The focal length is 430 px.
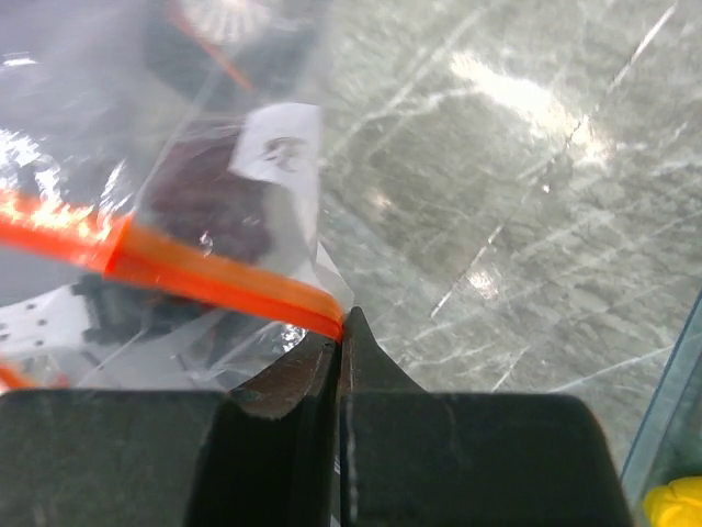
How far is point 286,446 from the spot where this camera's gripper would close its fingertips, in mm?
100

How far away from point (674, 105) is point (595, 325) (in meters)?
0.16

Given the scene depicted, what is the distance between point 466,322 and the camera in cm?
37.3

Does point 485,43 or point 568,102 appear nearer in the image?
point 568,102

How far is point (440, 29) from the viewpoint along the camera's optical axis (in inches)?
14.26

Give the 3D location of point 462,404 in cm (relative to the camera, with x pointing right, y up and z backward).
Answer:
(0.8, -1.1, -3.3)

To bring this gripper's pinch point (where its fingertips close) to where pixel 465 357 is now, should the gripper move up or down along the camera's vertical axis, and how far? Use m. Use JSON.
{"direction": "down", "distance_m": 0.065}

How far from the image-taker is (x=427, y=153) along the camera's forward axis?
37.8 centimetres

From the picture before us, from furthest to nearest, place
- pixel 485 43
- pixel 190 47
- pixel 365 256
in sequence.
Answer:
pixel 190 47 > pixel 365 256 > pixel 485 43

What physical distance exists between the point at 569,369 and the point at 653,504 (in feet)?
0.32

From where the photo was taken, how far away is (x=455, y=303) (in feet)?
1.24

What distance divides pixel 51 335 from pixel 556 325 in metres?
0.45

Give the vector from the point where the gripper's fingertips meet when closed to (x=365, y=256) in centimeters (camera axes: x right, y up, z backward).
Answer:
(1.1, 2.3, -27.3)

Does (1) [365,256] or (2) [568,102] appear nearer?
(2) [568,102]

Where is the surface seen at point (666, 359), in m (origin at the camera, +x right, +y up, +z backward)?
(0.214, -0.069, -0.297)

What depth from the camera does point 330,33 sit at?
0.42m

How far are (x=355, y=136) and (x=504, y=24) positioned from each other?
6.15 inches

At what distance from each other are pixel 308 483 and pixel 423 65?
0.38 meters

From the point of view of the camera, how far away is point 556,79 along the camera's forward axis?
31.8 cm

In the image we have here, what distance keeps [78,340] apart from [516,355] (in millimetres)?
400

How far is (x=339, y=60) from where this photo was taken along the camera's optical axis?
0.42 m

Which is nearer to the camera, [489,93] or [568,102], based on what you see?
[568,102]

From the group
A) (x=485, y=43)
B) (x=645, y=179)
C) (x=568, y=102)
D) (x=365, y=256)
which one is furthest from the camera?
(x=365, y=256)

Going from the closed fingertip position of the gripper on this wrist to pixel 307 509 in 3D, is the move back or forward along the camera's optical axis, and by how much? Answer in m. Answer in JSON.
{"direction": "back", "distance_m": 0.075}

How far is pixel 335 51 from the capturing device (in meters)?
0.42

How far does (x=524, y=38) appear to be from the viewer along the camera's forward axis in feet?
1.08

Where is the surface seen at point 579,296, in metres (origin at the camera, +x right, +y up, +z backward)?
(0.166, -0.027, -0.323)
